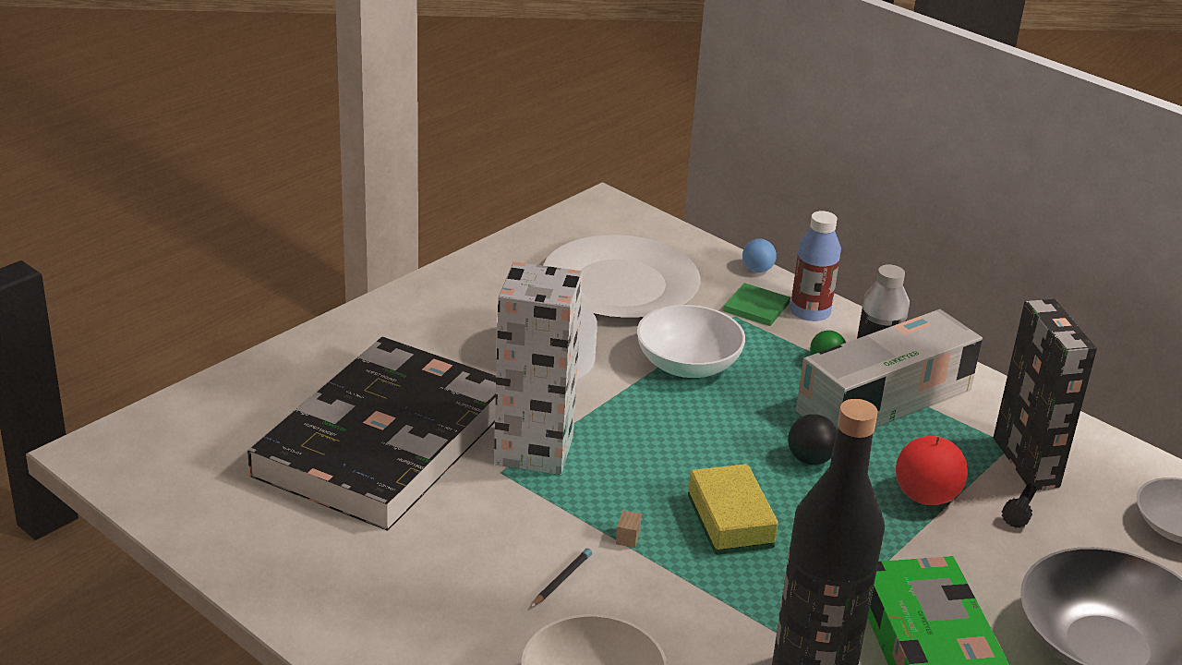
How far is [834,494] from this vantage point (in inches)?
53.89

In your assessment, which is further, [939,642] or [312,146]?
[312,146]

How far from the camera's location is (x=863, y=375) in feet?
5.873

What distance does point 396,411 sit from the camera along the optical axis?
175.6 centimetres

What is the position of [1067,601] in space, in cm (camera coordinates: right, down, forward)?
(45.8, 25.9, 159.6)

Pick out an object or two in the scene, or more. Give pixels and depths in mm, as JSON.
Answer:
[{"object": "block", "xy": [628, 528], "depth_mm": 1634}, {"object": "pencil", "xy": [562, 575], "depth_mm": 1593}]

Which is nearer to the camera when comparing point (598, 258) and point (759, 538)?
point (759, 538)

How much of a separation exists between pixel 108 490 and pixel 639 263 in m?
0.735

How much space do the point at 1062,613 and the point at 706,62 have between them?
1.043 metres

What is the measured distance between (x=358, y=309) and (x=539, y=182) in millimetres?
2060

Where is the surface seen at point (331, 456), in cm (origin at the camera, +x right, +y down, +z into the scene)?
(-26.3, 12.6, 168.6)

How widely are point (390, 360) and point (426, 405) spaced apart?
0.093 m

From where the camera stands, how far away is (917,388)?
1843mm

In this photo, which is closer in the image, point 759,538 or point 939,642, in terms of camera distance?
point 939,642

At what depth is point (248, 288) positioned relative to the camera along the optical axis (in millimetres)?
3540

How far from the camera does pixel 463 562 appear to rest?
1613 millimetres

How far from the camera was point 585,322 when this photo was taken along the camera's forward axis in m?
1.896

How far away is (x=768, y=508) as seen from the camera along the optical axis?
1654mm
